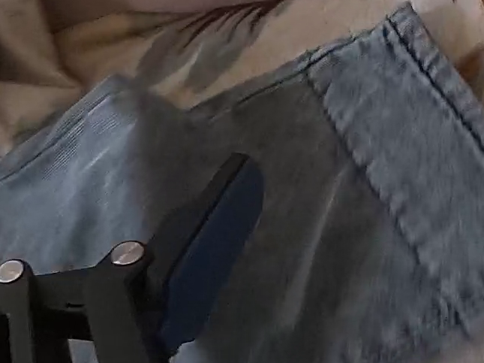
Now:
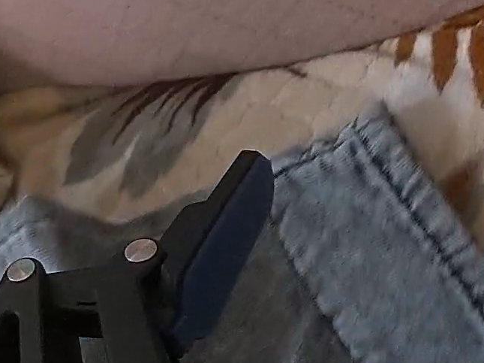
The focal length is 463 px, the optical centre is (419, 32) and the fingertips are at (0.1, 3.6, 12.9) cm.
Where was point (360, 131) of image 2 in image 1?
[391, 18]
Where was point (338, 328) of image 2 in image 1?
[369, 174]
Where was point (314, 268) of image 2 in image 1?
[351, 127]
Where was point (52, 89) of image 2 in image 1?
[124, 16]
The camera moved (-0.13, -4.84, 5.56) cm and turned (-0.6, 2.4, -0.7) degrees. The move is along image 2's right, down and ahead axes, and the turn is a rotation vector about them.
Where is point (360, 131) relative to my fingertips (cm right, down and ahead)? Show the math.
In image 1: (391, 18)
Lens distortion: small
With the camera's turn undone = (391, 18) rotated by (0.6, -2.4, 0.7) degrees = (372, 13)
Shift in y = 13 - 131 = -118 px
Pixels from centre = 13 - 32 = -19 px
Depth = (focal length × move down - pixels from centre × move ahead) / shift = (463 × (-4.84) - (-19) × 5.56) / (-118) = (-2240.92 - (-105.64)) / (-118) = -2135.28 / (-118) = 18.1 cm
Right of the camera = (x - centre x) × depth / focal length = (360 - 419) × 18.1 / 463 = -2.3 cm
Down from the camera = (y - centre y) × depth / focal length = (131 - 32) × 18.1 / 463 = 3.9 cm
Offset = (right, down, depth) - fingertips = (-2.3, 3.9, 18.1) - (0.1, 3.6, 12.9) = (-2.4, 0.3, 5.2) cm
Between the fingers? no
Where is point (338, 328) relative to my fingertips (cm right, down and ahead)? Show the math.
In image 1: (369, 174)
Lens distortion: too large to triangulate
Estimated depth ≈ 14.8 cm
Right of the camera ≈ -3.1 cm
Down from the camera ≈ 11.2 cm
Offset = (right, down, depth) - fingertips = (-3.1, 11.2, 14.8) - (0.1, 3.6, 12.9) = (-3.2, 7.6, 1.9) cm
Between the fingers? no
